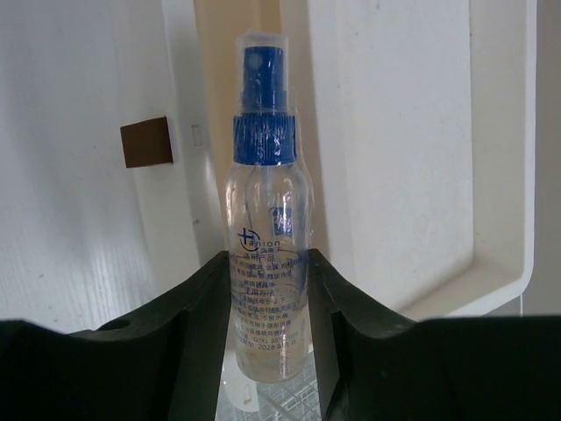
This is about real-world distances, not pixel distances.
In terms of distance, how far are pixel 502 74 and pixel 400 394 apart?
0.926 feet

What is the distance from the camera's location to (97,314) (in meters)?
0.334

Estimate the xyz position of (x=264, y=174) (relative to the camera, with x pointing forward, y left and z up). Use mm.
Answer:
(116, 6, 13)

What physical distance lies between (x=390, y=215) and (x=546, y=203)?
27.7 cm

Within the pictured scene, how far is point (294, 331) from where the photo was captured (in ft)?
0.439

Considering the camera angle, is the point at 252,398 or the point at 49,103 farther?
the point at 49,103

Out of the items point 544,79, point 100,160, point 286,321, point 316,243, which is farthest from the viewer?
point 544,79

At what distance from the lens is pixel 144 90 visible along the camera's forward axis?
0.163 m

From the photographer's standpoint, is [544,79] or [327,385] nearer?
[327,385]

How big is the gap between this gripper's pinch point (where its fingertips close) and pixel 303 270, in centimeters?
2.1

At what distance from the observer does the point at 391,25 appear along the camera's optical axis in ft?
0.660

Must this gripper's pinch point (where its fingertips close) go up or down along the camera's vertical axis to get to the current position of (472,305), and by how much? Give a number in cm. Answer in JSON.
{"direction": "down", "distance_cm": 4.4}

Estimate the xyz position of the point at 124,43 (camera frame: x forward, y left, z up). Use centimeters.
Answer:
(33.5, 15.4, 16.6)

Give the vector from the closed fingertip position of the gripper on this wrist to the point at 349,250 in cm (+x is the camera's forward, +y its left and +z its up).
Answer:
(2.7, -3.9, 0.0)

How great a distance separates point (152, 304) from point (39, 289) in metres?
0.284

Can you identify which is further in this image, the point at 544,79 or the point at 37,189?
the point at 544,79

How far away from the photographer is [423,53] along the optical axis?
22.3cm

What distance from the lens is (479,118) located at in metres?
0.265

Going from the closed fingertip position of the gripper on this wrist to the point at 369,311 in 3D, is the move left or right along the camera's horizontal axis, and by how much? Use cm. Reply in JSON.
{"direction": "right", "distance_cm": 2.6}

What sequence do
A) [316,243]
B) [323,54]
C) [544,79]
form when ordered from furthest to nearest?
[544,79] → [316,243] → [323,54]

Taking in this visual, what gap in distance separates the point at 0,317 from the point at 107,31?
272mm

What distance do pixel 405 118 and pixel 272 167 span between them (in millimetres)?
134

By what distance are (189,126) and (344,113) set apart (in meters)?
0.082

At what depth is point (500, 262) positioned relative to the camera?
27.3 cm

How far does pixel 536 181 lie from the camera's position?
1.241 feet

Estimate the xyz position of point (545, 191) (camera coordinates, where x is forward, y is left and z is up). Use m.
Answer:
(0.374, -0.287, 0.023)

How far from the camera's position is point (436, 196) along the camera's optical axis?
242mm
